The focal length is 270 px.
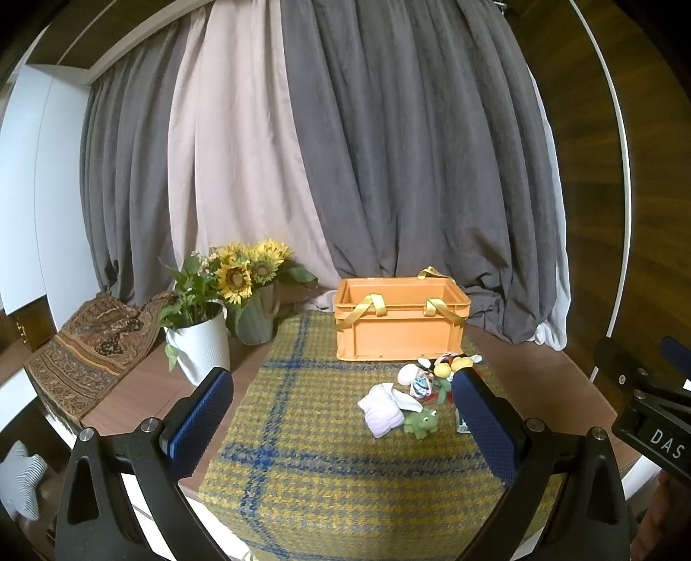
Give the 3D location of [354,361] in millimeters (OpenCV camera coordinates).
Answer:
(29, 150, 576)

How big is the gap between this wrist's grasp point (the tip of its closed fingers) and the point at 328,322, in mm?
614

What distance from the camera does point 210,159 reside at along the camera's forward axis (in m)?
0.64

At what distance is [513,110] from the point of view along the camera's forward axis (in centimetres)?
40.7

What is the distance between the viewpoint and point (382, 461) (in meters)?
0.32

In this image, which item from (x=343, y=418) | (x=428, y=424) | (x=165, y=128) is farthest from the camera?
(x=165, y=128)

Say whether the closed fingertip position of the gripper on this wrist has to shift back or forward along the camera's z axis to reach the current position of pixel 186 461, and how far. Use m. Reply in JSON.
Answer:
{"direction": "back", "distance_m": 0.070}

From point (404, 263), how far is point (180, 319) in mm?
571

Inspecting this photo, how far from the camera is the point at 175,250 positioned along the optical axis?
0.76 meters

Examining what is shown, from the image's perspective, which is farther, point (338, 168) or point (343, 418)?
point (338, 168)

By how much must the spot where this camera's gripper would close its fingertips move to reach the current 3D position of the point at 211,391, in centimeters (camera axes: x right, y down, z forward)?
(-4.9, 0.2, -4.4)

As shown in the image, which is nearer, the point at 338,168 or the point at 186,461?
the point at 186,461

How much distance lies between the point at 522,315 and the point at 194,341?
759 millimetres

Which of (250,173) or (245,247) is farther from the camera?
(250,173)

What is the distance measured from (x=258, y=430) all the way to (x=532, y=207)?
0.73 m

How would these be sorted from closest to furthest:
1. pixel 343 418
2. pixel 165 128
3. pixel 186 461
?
1. pixel 186 461
2. pixel 343 418
3. pixel 165 128

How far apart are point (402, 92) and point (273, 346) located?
738 mm

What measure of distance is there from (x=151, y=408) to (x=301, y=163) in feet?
2.43

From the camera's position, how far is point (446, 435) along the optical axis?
35.3cm

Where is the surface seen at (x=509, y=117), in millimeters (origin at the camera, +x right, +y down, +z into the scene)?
(387, -406, 418)

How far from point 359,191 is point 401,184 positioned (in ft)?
0.37

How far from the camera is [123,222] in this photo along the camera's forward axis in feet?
2.38

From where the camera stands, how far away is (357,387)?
493mm

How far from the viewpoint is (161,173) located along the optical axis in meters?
0.68

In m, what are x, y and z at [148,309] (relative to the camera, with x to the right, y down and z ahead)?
(-0.651, 0.054, 0.722)

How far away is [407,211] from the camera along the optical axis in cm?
64.6

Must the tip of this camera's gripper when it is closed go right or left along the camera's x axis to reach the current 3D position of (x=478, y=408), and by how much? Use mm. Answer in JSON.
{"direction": "right", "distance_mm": 50}
